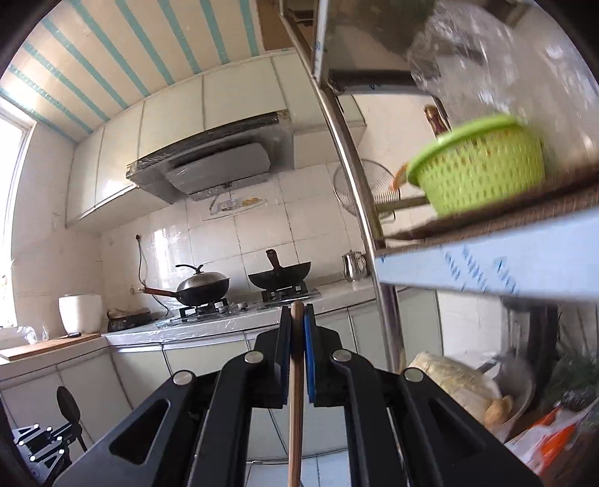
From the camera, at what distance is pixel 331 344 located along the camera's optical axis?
9.2cm

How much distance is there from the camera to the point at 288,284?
106.7 centimetres

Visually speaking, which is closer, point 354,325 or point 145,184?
point 354,325

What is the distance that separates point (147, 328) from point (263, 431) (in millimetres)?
708

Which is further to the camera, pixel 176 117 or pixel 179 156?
pixel 176 117

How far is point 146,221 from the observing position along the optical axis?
1.42 m

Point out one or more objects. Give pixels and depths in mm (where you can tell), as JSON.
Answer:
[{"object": "steel shelf rack", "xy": [483, 262], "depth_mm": 122}, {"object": "green basket", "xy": [476, 169], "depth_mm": 155}, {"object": "thin brown wooden stick", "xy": [296, 393]}]

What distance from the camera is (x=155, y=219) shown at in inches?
55.86

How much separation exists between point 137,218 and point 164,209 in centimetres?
25.8

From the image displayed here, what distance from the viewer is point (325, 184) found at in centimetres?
143.2

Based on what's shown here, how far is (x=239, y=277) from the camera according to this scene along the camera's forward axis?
4.553ft

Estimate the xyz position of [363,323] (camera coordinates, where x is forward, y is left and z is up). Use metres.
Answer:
(0.808, -0.244, -0.256)

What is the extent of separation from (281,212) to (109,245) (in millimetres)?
1437

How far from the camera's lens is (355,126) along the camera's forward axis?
3.463 ft

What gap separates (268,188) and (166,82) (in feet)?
3.56

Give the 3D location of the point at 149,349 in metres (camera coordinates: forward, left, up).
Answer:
(0.801, 0.652, -0.417)

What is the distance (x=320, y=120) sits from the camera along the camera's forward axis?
40.94 inches

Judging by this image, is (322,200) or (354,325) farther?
(322,200)
